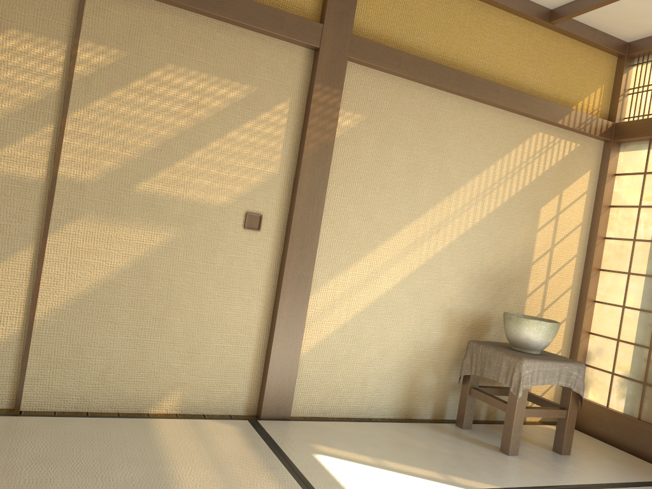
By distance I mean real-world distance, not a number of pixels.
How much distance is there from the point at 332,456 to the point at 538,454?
1425mm

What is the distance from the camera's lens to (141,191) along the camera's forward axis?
120 inches

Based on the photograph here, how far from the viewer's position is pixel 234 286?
3302 millimetres

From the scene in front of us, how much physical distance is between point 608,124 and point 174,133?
3.27m

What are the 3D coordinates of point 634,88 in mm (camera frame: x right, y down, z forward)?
(2383, -1202, 4361)

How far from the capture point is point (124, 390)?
3.09 m

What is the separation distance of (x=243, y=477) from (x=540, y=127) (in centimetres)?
318

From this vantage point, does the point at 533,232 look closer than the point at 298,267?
No

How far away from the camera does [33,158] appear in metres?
2.86

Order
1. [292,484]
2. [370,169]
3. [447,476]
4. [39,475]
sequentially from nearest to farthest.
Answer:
[39,475], [292,484], [447,476], [370,169]

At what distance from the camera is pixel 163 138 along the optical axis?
10.1 ft

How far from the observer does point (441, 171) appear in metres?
3.83

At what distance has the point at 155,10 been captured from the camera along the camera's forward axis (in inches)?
119

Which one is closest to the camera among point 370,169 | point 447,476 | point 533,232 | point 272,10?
point 447,476

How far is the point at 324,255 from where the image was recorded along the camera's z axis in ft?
11.5

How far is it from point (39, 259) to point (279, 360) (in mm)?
1422

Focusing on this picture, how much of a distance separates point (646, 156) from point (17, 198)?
417cm

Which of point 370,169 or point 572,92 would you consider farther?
point 572,92

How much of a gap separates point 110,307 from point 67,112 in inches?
40.9

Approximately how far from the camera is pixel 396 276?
3740mm

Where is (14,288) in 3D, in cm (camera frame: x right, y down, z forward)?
(-158, 22, 286)

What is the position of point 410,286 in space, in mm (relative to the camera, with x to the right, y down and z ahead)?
(566, 280, 3790)

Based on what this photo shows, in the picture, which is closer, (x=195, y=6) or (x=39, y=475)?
(x=39, y=475)
